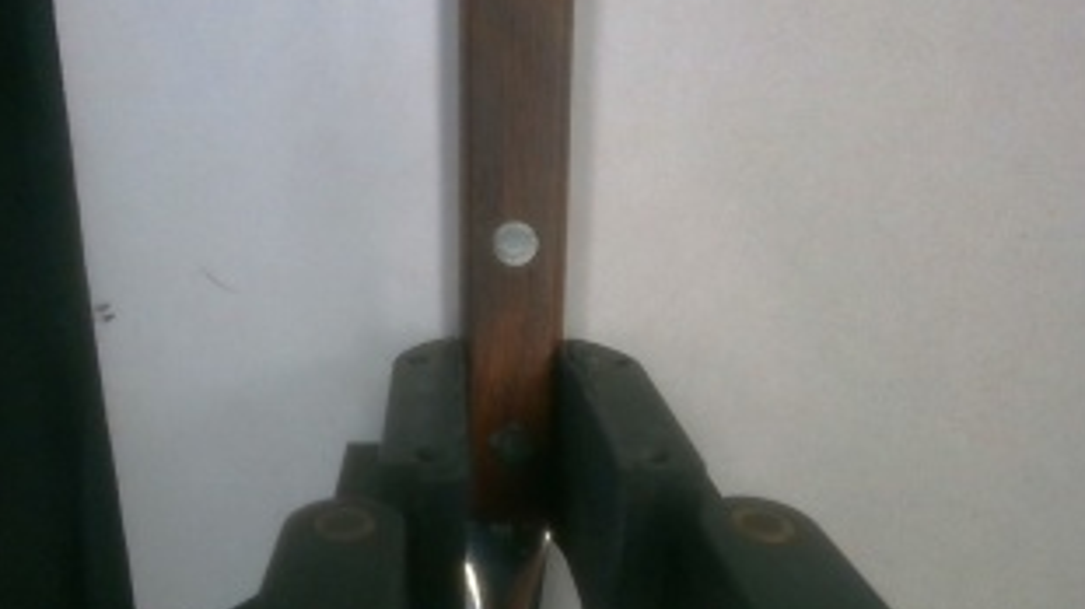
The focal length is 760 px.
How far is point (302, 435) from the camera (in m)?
0.112
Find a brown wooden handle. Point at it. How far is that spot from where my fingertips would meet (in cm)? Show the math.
Where the fingertips would meet: pixel (504, 394), depth ≈ 11.2 cm
Brown wooden handle: pixel (519, 376), depth ≈ 8.9 cm
Forward = object depth - fingertip depth = 8.9 - 11.2 = -2.3 cm
Right of the fingertips ≈ 0.0 cm
Down from the fingertips ≈ -0.3 cm
Distance = √(forward² + right² + down²) = √((-2.3)² + 0.0² + (-0.3)²) = 2.3 cm
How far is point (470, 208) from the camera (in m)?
0.088
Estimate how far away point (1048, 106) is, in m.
0.112
